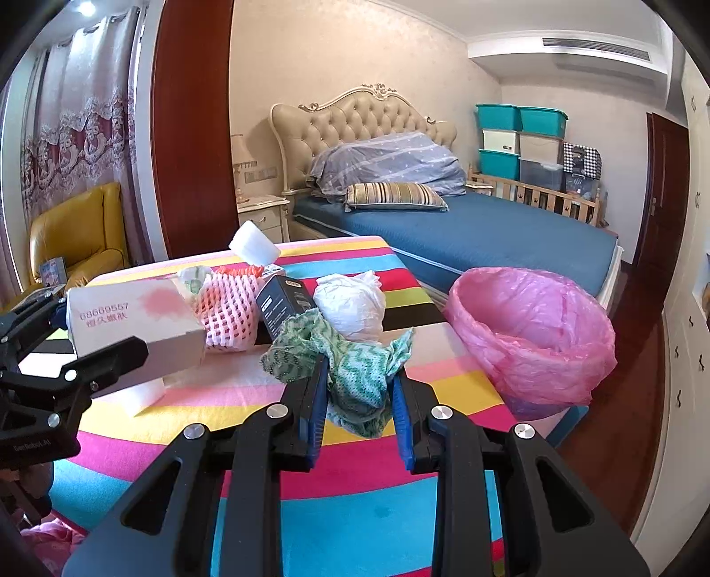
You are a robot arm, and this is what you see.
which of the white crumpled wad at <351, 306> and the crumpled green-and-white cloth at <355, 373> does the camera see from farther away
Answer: white crumpled wad
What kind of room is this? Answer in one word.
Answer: Bedroom
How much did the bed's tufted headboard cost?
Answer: The photo can't show that.
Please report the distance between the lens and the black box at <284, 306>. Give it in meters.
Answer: 0.24
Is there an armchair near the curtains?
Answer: Yes, a yellowish one.
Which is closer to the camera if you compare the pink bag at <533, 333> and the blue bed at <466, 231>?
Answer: pink bag
